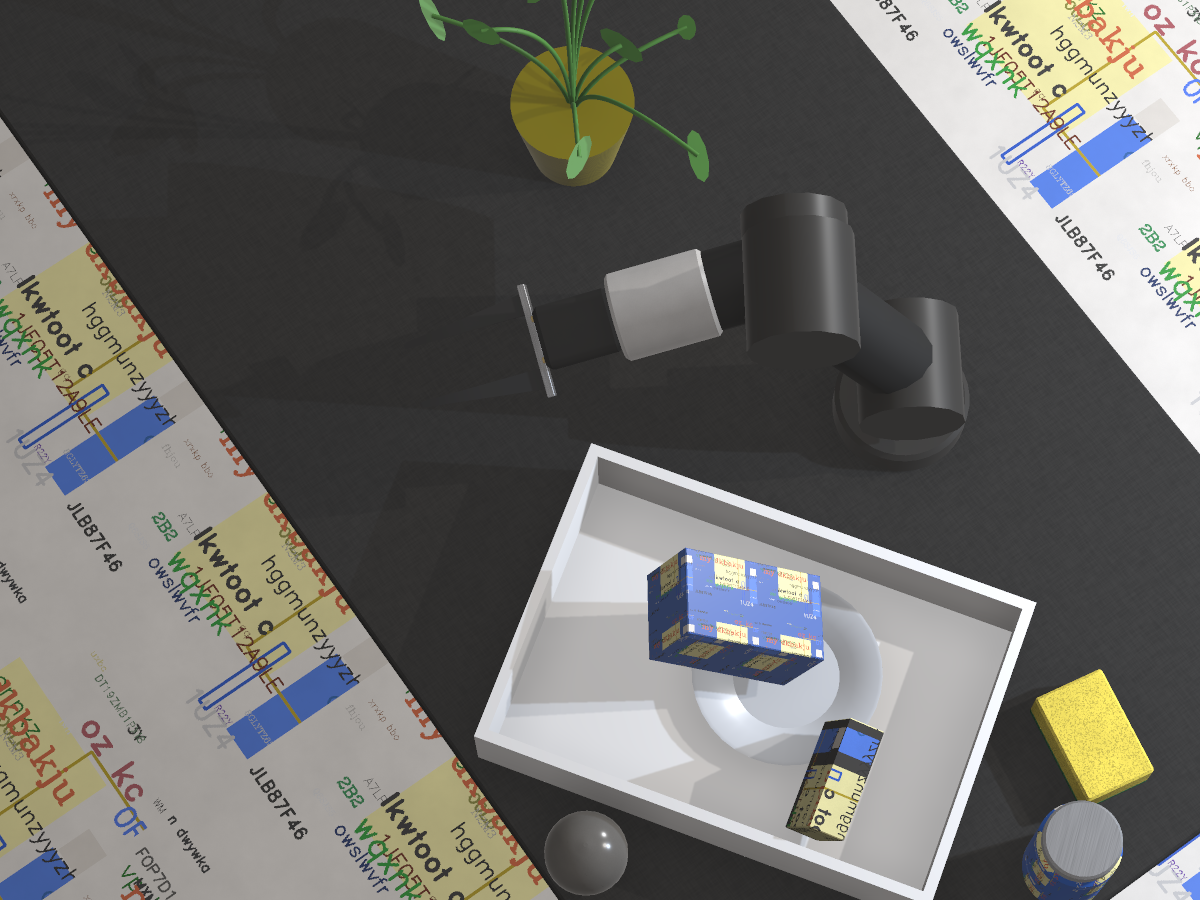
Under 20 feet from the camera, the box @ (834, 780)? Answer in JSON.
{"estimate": true}

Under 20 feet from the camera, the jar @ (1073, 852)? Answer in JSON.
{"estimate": true}

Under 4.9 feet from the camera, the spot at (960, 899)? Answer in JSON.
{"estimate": false}

